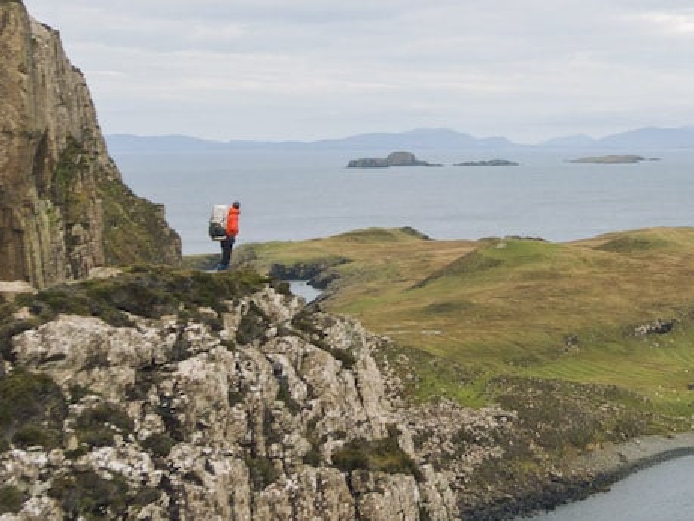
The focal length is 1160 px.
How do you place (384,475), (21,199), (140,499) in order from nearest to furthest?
(140,499), (384,475), (21,199)

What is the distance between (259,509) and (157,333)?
6293mm

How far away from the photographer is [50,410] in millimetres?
30463

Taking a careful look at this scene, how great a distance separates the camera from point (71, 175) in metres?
55.1

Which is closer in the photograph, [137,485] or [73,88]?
[137,485]

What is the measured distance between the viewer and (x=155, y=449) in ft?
100

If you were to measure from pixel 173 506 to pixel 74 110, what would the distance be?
32033 millimetres

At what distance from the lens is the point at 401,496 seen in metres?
34.7

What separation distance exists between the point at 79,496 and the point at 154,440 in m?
2.95

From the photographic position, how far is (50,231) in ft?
172

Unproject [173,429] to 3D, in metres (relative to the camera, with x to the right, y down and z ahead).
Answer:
(-4.74, 4.63, 31.47)

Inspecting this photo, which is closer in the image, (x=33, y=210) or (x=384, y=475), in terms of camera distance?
(x=384, y=475)

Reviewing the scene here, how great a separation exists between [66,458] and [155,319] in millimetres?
6591

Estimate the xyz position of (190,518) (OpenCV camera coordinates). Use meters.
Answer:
(-4.02, 6.62, 29.46)

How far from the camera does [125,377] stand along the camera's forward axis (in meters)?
32.5

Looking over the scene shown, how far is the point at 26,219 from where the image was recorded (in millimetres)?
50511

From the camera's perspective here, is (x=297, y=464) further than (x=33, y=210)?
No

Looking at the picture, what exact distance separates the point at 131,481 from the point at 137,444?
123cm

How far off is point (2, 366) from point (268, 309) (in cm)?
1022

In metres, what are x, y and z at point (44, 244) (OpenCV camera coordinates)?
(-13.57, -0.69, 51.89)

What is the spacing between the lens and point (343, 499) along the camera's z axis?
1315 inches

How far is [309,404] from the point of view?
115 feet

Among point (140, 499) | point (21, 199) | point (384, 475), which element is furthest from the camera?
point (21, 199)
